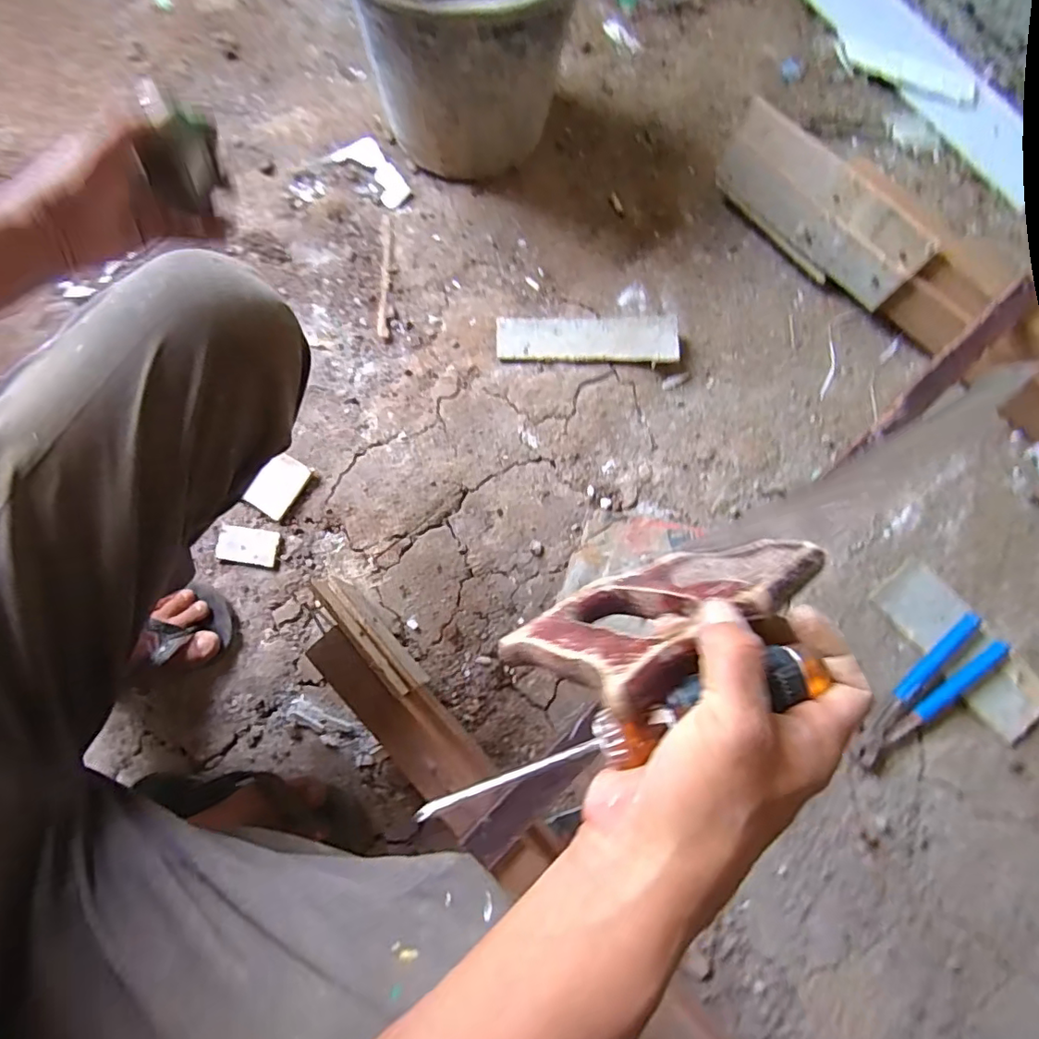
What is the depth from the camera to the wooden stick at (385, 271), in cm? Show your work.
Edge pixels: (387, 214), (382, 341)
True size across the view ≈ 18.3 cm
Size in the image = sqrt((387 - 382)^2 + (341 - 214)^2) = 127 px
Focal length ≈ 550 px
Distance from the camera = focal length * true size / size in the image = 550 * 18.3 / 127 = 79.3 cm
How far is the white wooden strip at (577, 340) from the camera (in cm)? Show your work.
Edge pixels: (496, 340), (679, 340)
True size across the view ≈ 25.1 cm
Size in the image = 679 - 496 = 183 px
Distance from the camera = focal length * true size / size in the image = 550 * 25.1 / 183 = 75.4 cm
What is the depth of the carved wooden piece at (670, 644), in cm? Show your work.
Edge pixels: (498, 651), (825, 554)
True size across the view ≈ 18.1 cm
Size in the image = sqrt((825 - 498)^2 + (651 - 554)^2) = 341 px
Distance from the camera = focal length * true size / size in the image = 550 * 18.1 / 341 = 29.2 cm
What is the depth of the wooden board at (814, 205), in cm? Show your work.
Edge pixels: (733, 132), (907, 282)
True size across the view ≈ 31.1 cm
Size in the image = sqrt((907 - 733)^2 + (282 - 132)^2) = 230 px
Distance from the camera = focal length * true size / size in the image = 550 * 31.1 / 230 = 74.4 cm
